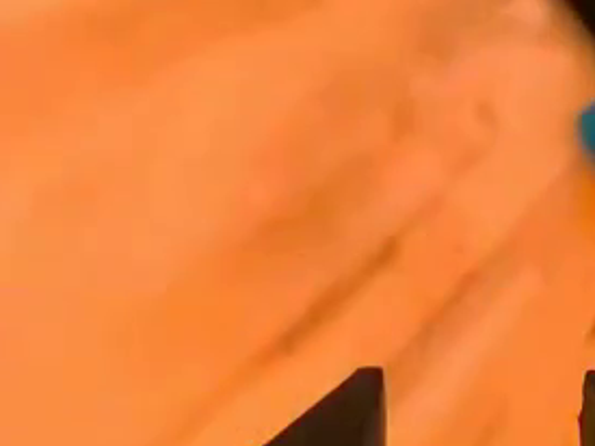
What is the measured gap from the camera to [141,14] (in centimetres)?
37.8

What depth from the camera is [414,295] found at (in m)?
0.39

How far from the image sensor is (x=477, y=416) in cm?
38.0

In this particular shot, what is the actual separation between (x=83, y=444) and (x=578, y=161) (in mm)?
423

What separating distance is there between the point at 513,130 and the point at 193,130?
255 millimetres

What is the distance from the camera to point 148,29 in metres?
0.38

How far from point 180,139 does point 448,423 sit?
203 millimetres

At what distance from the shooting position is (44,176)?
318mm

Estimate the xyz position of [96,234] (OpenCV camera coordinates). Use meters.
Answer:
(-0.084, 0.006, 0.318)

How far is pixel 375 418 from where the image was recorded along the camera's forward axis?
8.8 cm

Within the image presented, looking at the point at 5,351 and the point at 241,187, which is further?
the point at 241,187

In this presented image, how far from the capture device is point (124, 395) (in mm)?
295

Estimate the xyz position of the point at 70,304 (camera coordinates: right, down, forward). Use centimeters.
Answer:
(-9.0, 3.3, 30.0)

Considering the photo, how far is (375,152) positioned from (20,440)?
246 millimetres

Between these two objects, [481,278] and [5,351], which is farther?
[481,278]

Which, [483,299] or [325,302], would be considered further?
[483,299]

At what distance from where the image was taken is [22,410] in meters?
0.28

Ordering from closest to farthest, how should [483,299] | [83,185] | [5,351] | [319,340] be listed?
[5,351], [83,185], [319,340], [483,299]

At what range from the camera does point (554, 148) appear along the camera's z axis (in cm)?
52.8

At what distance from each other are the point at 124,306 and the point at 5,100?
10.1cm

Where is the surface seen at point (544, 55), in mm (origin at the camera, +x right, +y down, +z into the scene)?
(207, -141, 573)

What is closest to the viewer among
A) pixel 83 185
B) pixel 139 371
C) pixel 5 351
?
pixel 5 351

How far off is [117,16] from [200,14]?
0.05 metres
